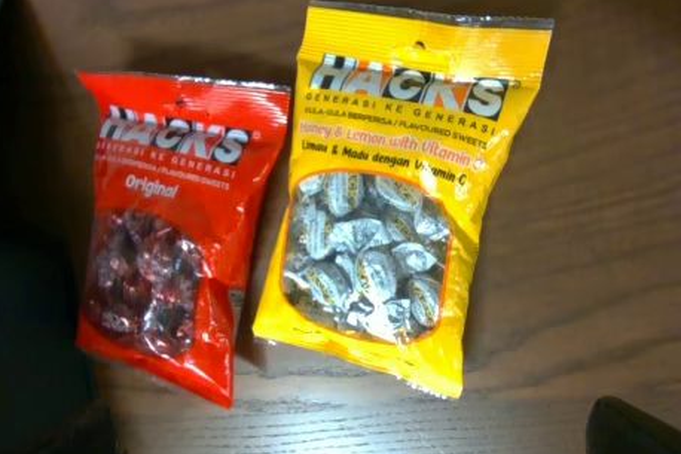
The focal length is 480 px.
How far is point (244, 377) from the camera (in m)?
0.281
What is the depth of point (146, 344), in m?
0.260
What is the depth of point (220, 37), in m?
0.260
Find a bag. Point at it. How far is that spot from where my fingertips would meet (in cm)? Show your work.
Where the fingertips would meet: pixel (342, 437), depth: about 9.5 cm
Bag: pixel (418, 82), depth: about 21.6 cm
Ahead = object depth - fingertip depth = 21.6 - 9.5 = 12.1 cm
Right of the fingertips: about 3.4 cm
Down from the fingertips: about -11.4 cm
Distance = sqrt(ahead^2 + right^2 + down^2) = sqrt(12.1^2 + 3.4^2 + (-11.4)^2) = 17.0 cm
